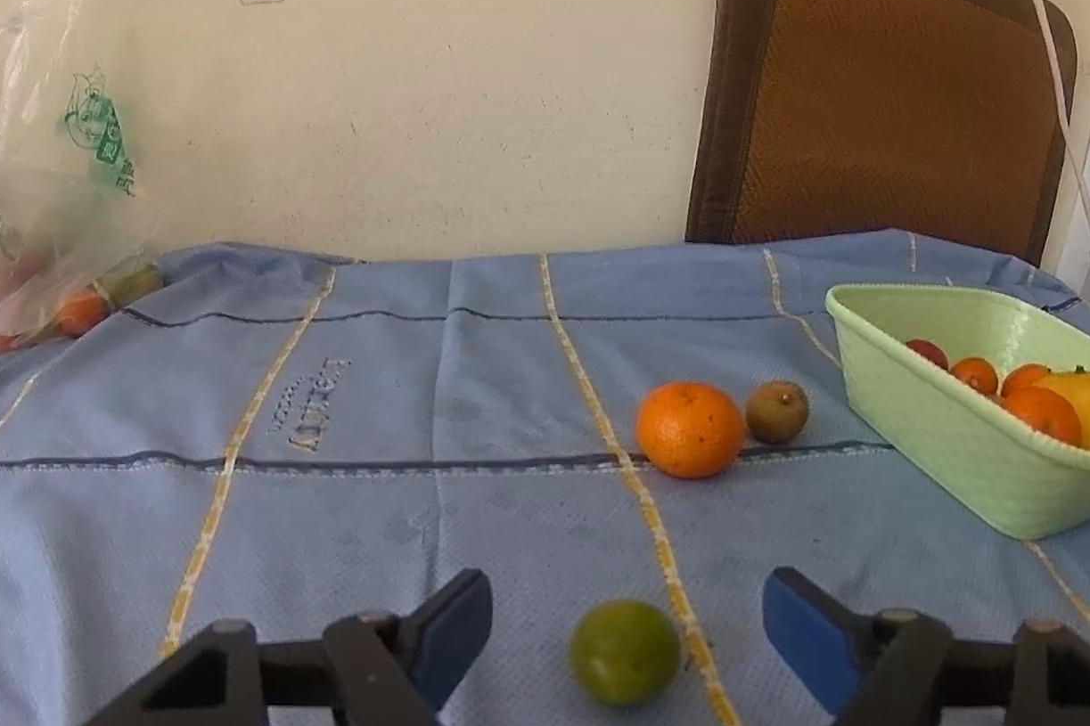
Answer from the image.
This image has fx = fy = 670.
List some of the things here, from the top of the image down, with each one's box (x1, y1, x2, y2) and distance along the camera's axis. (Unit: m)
- brown kiwi: [745, 380, 809, 445], 0.272 m
- green lime: [569, 600, 681, 706], 0.154 m

